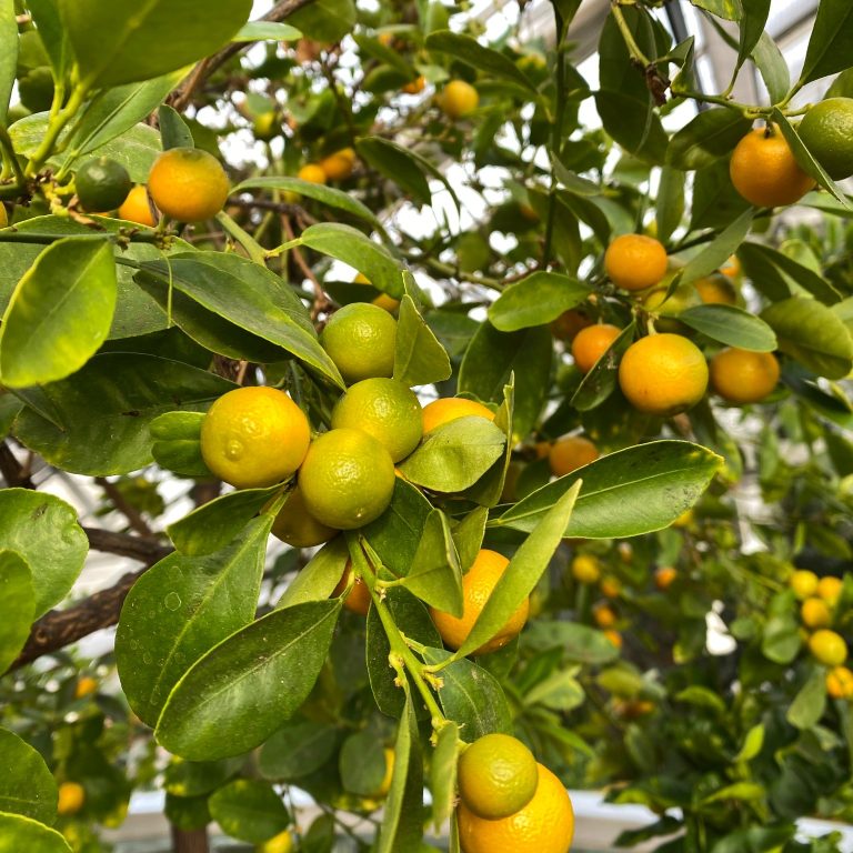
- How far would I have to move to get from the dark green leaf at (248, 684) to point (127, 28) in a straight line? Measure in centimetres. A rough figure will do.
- Roughly 19 centimetres
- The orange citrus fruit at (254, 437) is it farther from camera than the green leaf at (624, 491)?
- Nope
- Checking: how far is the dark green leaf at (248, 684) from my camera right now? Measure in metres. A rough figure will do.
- Roughly 0.34 metres
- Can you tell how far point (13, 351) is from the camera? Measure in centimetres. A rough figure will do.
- Roughly 28 centimetres
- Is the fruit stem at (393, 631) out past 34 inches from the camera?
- Nope
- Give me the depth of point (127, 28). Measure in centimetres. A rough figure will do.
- Roughly 28 centimetres
